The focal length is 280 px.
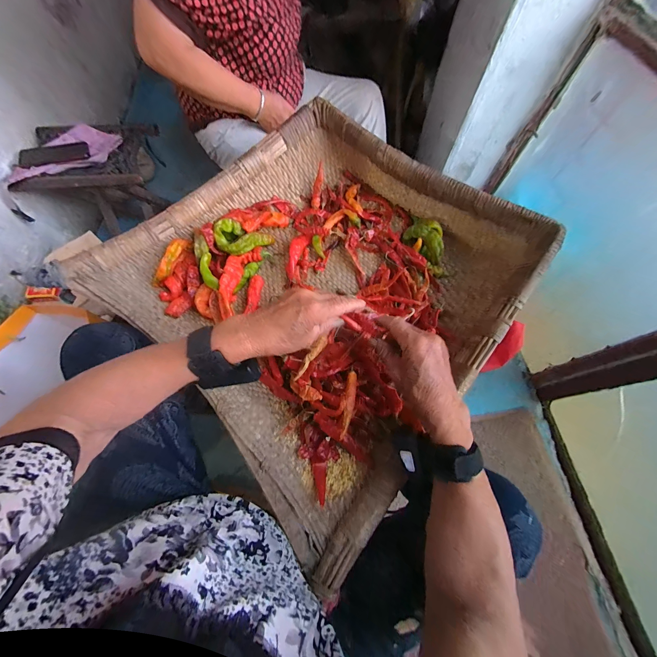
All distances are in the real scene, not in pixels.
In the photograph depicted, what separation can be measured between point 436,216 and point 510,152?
0.557m

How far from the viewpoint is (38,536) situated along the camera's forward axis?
0.198m

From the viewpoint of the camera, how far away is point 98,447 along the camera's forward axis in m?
0.291

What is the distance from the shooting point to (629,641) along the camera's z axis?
21.34 inches

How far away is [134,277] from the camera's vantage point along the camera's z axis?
1.737 ft

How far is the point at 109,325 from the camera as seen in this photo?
1.425 feet

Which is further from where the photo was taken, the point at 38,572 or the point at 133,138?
the point at 133,138

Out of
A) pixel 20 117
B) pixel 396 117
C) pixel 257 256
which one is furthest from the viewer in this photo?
pixel 396 117

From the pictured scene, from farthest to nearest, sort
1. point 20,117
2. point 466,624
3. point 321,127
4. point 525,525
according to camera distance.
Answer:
point 20,117 > point 321,127 > point 525,525 > point 466,624

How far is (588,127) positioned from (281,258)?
30.98 inches

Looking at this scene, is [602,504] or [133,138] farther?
[133,138]

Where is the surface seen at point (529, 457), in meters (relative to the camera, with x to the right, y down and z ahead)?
(0.544, 0.348, 0.750)

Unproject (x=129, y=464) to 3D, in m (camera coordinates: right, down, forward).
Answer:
(-0.283, 0.193, 0.395)

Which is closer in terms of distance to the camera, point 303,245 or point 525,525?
point 525,525

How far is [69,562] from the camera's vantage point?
21.5 centimetres

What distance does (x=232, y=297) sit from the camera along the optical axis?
514 millimetres

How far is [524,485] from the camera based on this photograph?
0.692m

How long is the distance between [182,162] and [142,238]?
83.4cm

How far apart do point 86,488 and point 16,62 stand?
1172 millimetres

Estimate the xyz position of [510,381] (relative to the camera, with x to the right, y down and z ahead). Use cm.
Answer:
(59.0, 17.3, 90.0)

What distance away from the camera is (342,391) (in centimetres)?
39.1

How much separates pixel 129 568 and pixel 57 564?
0.059 m

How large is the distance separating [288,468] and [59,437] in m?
0.270
